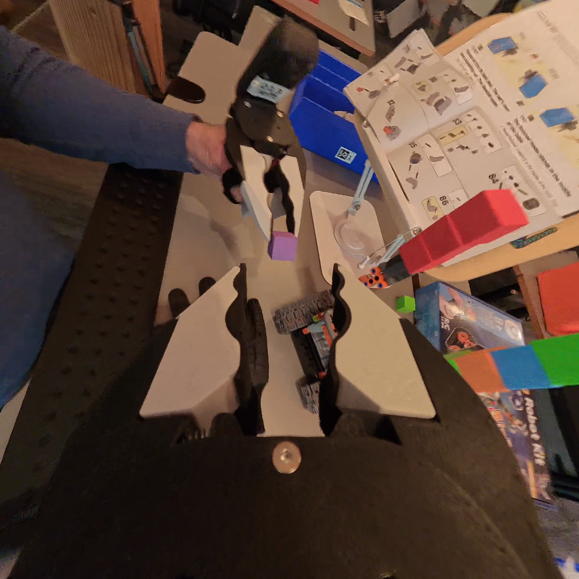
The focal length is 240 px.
Prompt: the surface at (x=257, y=72) or the surface at (x=547, y=188) nearer to camera
Response: The surface at (x=257, y=72)

Prompt: The surface at (x=561, y=530) and the surface at (x=4, y=1): distance? No need to be exact.
Response: Roughly 201 inches

Prompt: From the camera's point of view, which is nearer: the surface at (x=561, y=530) or the surface at (x=307, y=344)?
Response: The surface at (x=307, y=344)

Prompt: If I'm looking through this camera, how far away is the surface at (x=571, y=185)? No need to be exact.
Response: Roughly 11 inches

